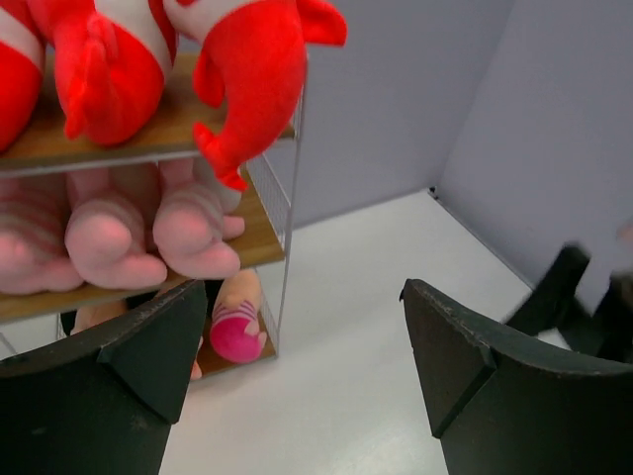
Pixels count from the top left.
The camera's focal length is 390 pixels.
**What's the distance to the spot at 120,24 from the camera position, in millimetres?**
275 mm

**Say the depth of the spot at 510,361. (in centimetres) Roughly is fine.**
7 cm

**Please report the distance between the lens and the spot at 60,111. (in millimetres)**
309 mm

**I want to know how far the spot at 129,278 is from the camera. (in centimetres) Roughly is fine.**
37 cm

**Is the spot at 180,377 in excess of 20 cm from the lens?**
Nope

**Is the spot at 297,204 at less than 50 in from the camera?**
Yep

